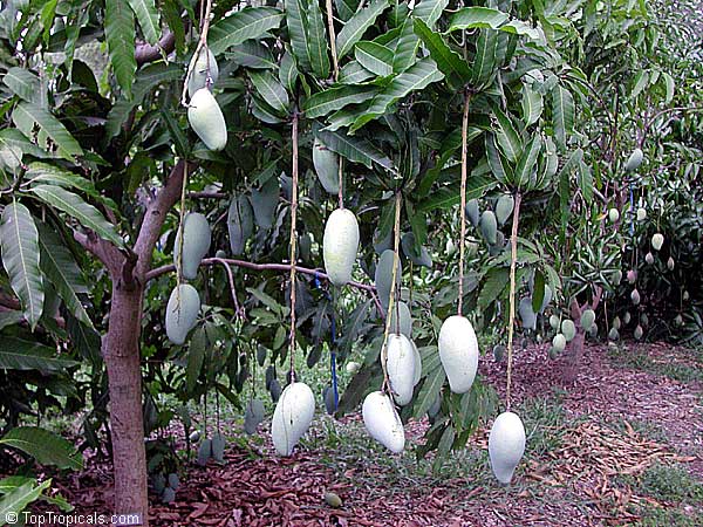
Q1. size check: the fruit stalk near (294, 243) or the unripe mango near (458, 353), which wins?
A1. The fruit stalk

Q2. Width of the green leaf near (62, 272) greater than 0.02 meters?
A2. Yes

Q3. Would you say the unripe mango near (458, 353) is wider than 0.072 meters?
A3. No

